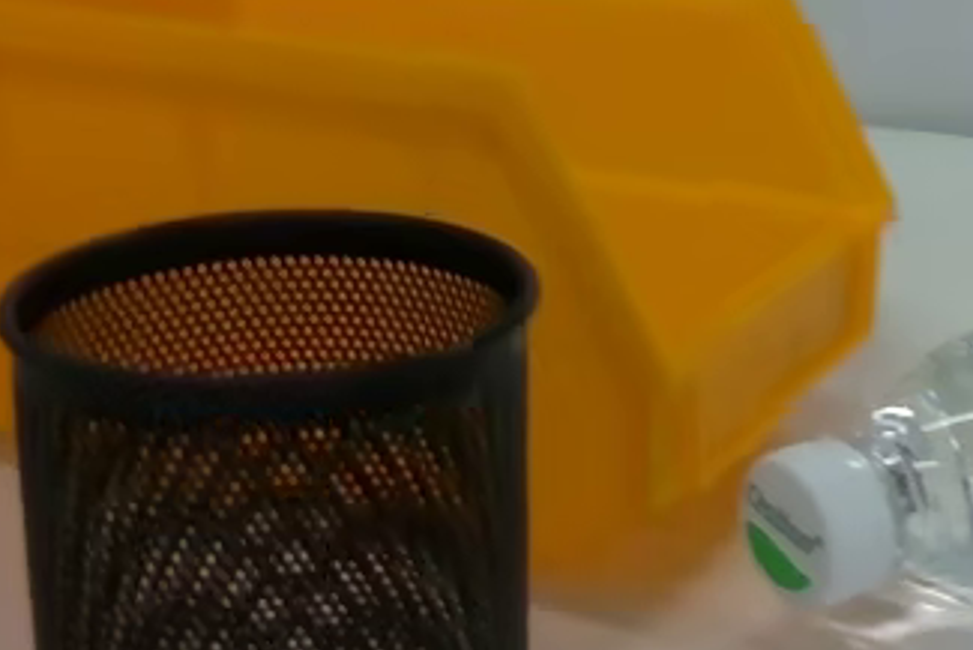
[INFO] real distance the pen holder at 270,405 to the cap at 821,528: 6 inches
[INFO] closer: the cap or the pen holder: the pen holder
